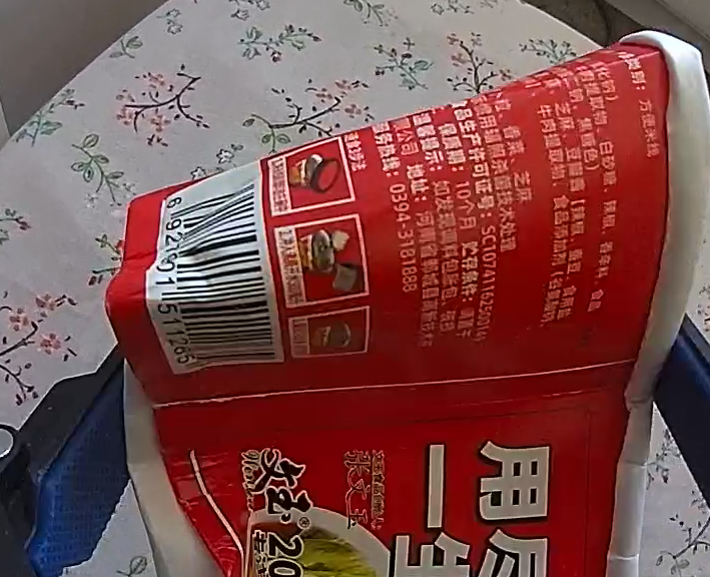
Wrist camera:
- dist the crushed red noodle cup at (406,359) to the floral table at (235,58): 12 inches
- the floral table at (235,58) depth estimate: 14 inches
- point (76,232) camera depth: 12 inches
